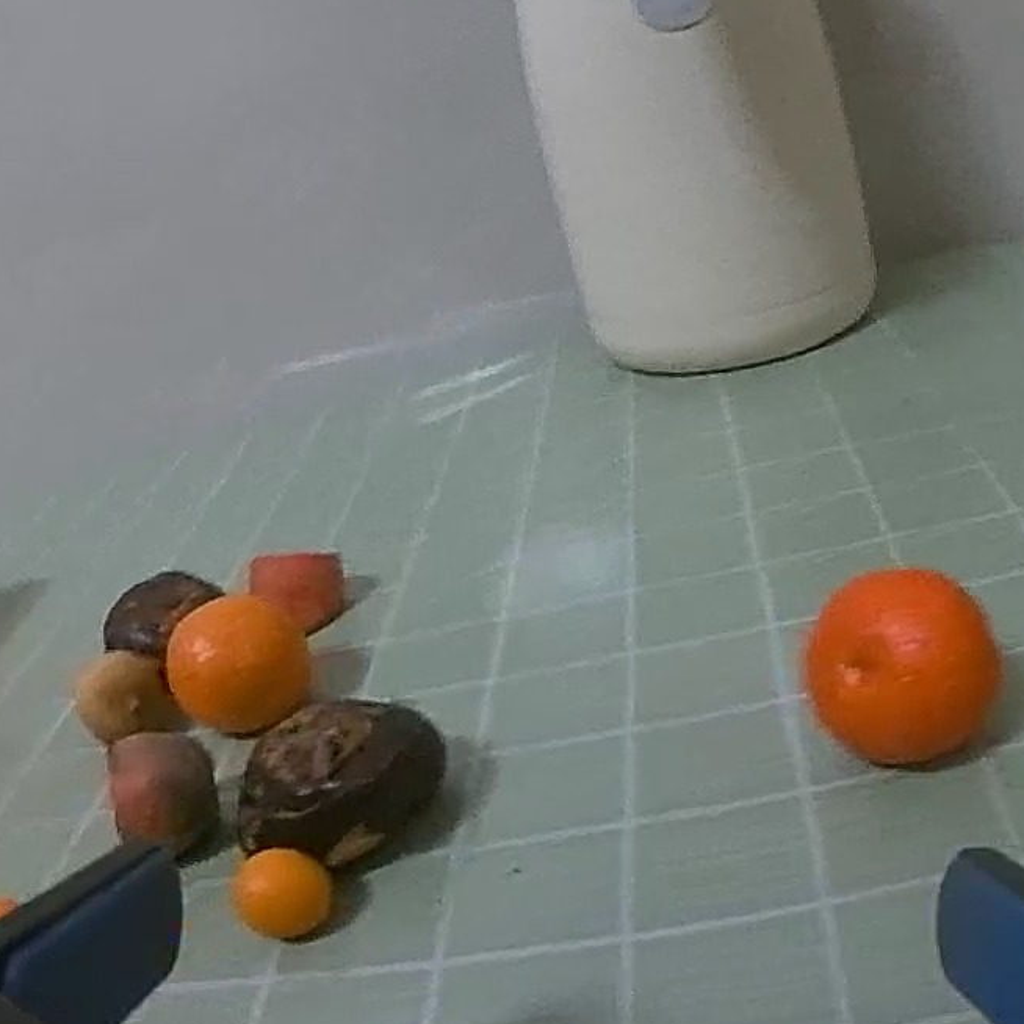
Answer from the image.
Prompt: What would you say the width of the orange at pixel x=902, y=666 is?
[A] 0.039m
[B] 0.059m
Response: [A]

